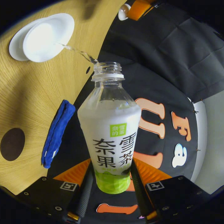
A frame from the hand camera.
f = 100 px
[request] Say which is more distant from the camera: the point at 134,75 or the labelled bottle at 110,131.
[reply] point at 134,75
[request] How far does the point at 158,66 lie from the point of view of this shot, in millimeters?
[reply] 665
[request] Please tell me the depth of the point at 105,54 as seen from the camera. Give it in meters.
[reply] 0.608
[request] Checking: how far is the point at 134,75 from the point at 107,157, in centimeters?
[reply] 66.8
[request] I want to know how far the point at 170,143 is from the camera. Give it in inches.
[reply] 25.2
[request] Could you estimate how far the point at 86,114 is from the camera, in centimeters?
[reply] 7.6
